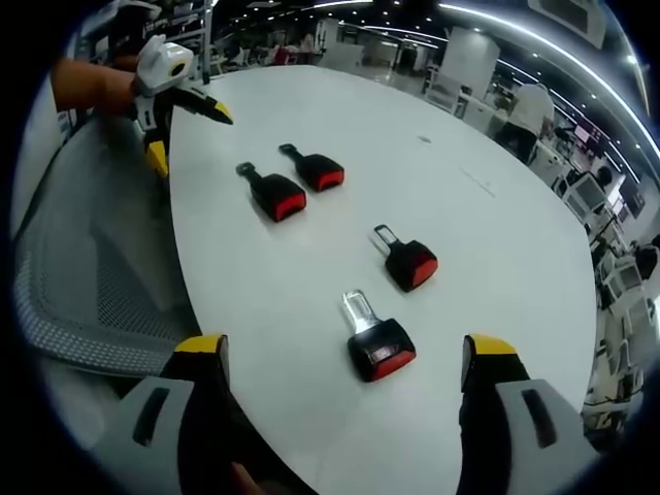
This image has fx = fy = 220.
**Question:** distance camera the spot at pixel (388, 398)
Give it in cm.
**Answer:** It's about 16.3 cm away.

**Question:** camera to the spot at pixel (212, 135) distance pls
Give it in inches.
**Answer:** Somewhere near 16.3 in.

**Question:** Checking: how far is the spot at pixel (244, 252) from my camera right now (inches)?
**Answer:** Somewhere near 9.5 in.

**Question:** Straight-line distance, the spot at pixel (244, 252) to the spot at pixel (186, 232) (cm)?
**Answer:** Around 9.7 cm, point to point.

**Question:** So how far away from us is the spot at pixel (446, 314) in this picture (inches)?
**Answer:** Estimated at 9.0 in.

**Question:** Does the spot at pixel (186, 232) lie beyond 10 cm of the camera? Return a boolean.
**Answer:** true

